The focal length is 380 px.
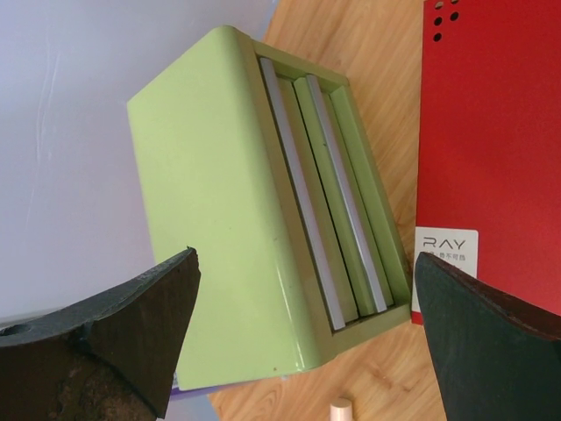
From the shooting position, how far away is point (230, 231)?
0.294m

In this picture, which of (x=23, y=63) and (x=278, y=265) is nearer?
(x=278, y=265)

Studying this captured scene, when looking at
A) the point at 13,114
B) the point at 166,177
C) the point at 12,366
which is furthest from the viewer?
the point at 13,114

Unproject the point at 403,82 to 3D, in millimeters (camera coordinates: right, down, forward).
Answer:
(129, -133, 387)

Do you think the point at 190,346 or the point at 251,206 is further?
the point at 190,346

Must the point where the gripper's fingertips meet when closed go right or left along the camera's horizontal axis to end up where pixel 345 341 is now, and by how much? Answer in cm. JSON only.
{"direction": "right", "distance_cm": 3.9}

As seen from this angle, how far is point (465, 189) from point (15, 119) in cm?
49.1

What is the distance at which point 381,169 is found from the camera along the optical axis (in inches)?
16.02

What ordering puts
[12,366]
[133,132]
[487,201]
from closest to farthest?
1. [12,366]
2. [487,201]
3. [133,132]

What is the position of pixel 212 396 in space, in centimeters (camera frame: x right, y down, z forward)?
(-11.4, 31.7, 64.9)

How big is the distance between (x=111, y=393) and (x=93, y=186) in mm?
540

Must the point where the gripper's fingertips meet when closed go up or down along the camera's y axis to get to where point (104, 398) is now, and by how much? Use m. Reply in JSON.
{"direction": "down", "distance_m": 0.021}

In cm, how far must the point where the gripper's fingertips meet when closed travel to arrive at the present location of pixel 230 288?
15.6

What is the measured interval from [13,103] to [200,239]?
0.301 m

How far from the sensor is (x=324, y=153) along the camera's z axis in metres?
0.367

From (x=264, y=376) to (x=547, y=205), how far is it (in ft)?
0.815

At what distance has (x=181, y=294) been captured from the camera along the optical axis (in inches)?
5.14

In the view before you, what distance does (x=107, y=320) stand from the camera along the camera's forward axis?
84 millimetres

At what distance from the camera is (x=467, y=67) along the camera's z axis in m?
0.317

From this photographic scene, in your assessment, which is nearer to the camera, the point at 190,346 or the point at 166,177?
the point at 190,346

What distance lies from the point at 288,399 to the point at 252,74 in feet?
1.390

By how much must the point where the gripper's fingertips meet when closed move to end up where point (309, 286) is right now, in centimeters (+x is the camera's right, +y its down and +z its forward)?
(1.1, 3.6, 12.6)

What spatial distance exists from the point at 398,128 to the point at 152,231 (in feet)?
0.868

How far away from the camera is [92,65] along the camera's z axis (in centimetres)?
46.0

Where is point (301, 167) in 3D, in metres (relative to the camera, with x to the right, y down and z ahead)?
(0.019, -0.038, 0.337)

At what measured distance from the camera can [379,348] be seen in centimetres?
41.1

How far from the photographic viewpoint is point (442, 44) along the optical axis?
33.4cm
